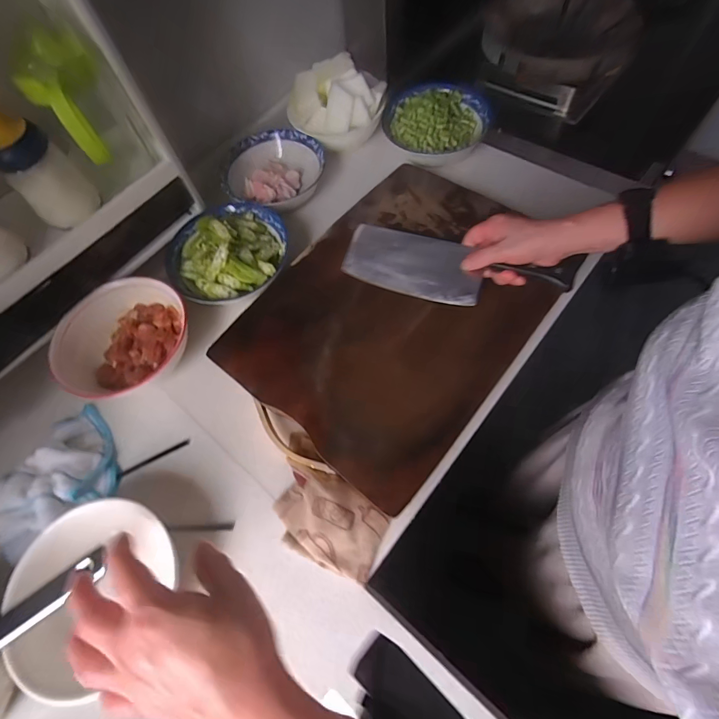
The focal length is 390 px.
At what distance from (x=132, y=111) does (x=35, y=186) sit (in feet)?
0.48

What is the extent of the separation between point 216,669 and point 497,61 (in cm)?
95.0

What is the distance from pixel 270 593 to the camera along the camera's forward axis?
1.321 feet

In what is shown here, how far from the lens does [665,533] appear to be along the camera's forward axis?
228 mm

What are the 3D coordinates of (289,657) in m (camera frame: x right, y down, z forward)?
(-0.069, 0.293, 0.381)

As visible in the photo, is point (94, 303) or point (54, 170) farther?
point (94, 303)

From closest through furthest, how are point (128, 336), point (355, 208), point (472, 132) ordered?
point (128, 336), point (355, 208), point (472, 132)

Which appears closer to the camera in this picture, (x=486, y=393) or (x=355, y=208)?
(x=486, y=393)

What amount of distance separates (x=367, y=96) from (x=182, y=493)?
25.96 inches

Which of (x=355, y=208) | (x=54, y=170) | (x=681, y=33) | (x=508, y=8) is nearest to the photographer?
(x=54, y=170)

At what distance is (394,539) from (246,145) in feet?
2.17

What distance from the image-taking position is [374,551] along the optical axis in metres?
0.41

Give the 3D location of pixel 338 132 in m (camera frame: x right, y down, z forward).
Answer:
(-0.036, -0.385, 0.656)

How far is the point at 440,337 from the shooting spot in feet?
1.56

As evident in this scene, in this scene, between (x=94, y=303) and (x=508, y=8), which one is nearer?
(x=94, y=303)

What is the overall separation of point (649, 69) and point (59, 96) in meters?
1.66

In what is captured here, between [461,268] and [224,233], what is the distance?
33.4cm

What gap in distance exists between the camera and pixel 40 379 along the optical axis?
0.55 metres

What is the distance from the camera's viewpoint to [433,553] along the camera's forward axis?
1016 millimetres

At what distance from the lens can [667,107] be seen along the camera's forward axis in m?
1.41

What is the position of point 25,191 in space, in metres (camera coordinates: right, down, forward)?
(-0.380, -0.191, 0.439)

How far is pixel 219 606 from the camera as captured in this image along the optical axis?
0.22m

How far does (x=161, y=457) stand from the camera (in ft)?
1.55
